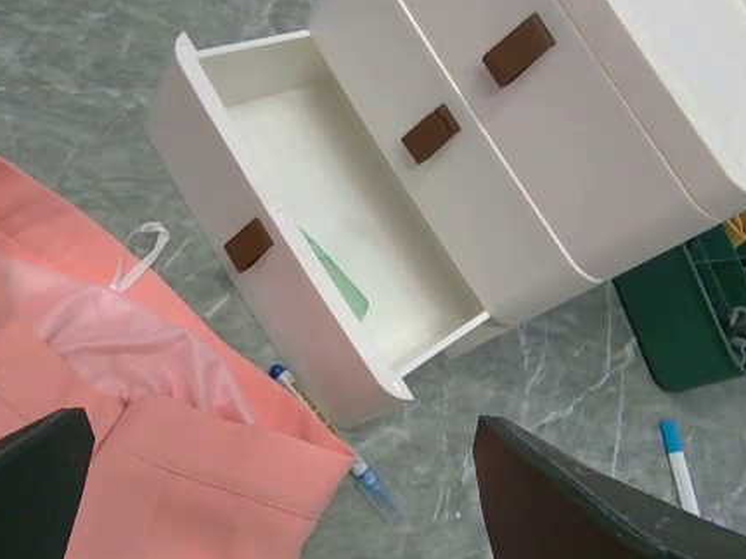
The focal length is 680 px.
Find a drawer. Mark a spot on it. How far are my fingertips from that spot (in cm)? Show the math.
Where the fingertips would meet: at (280, 427), depth: about 14.9 cm
Drawer: at (561, 125), depth: about 37.2 cm
Ahead = object depth - fingertip depth = 37.2 - 14.9 = 22.3 cm
Right of the fingertips: about 14.6 cm
Down from the fingertips: about -14.0 cm
Distance = sqrt(ahead^2 + right^2 + down^2) = sqrt(22.3^2 + 14.6^2 + (-14.0)^2) = 30.1 cm
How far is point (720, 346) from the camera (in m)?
0.588
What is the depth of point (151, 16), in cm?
51.3
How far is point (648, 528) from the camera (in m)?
0.084
